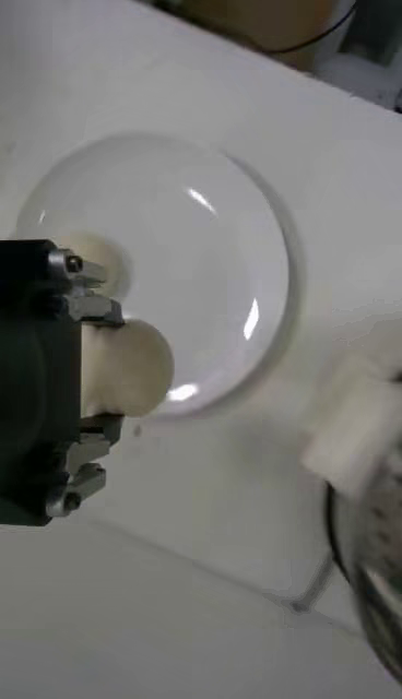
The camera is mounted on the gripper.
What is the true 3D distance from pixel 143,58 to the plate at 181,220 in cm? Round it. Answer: 17 centimeters
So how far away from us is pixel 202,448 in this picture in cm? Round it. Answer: 47 centimeters
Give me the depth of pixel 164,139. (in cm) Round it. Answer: 38 centimeters
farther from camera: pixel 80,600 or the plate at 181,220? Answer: Pixel 80,600
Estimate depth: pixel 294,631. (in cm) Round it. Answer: 51 centimeters
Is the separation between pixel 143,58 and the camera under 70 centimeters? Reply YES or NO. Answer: YES
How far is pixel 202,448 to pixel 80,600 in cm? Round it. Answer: 32 centimeters
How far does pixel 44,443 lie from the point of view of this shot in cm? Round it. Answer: 14 centimeters
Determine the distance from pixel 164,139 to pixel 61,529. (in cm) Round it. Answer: 53 centimeters
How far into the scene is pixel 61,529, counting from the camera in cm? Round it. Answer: 52 centimeters
